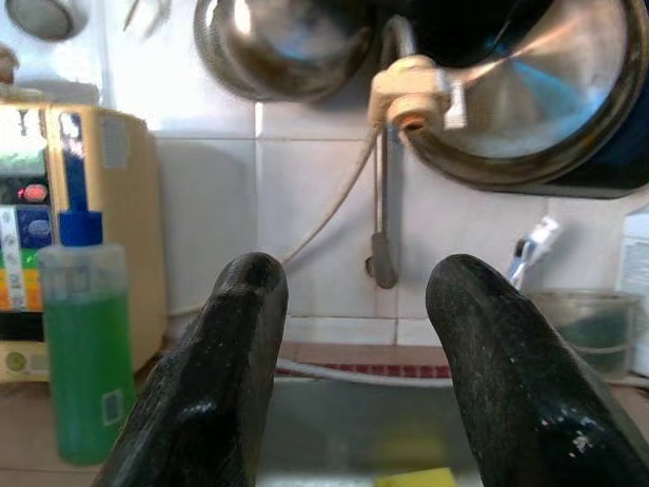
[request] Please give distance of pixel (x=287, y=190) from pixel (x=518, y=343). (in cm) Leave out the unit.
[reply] 49.9
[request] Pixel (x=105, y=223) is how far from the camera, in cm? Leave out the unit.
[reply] 38.6
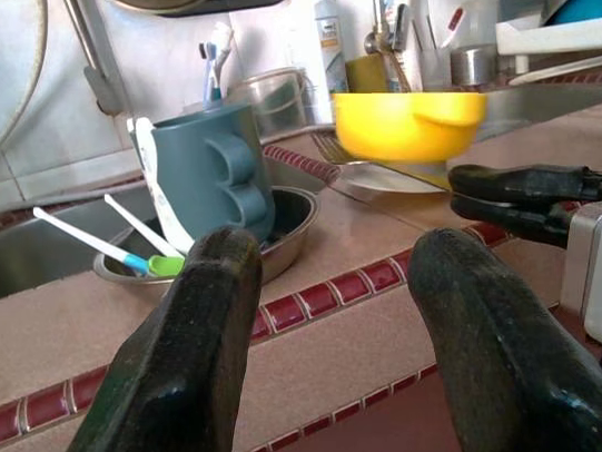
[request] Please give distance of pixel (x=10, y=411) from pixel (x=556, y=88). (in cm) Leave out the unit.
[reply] 81.8
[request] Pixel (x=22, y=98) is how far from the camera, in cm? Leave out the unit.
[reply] 63.2
